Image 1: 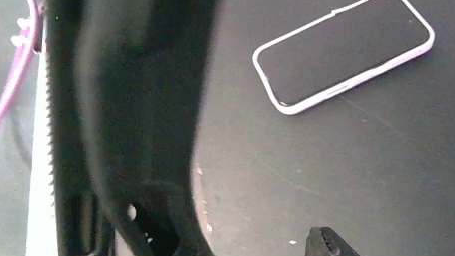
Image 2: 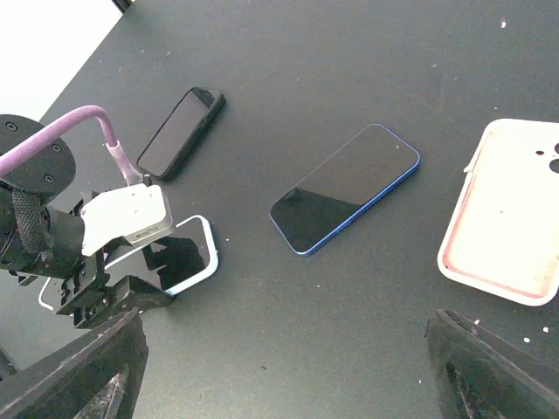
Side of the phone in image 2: right.
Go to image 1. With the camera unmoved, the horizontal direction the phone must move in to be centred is left.
